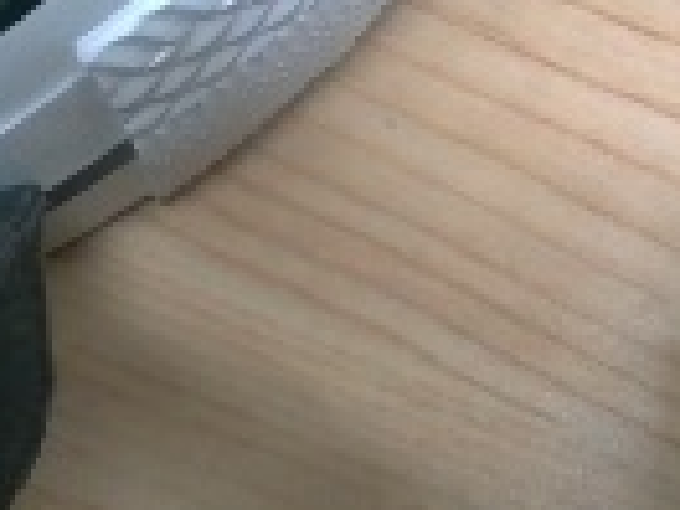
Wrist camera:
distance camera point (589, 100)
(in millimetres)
Approx. 124 millimetres.
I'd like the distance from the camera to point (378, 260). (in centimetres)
Approx. 11.5 centimetres.
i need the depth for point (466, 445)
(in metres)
Approx. 0.106 metres.
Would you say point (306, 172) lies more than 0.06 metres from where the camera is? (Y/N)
Y.
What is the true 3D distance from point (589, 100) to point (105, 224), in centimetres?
Approx. 5.4 centimetres.
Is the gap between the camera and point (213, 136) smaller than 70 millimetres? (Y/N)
N.
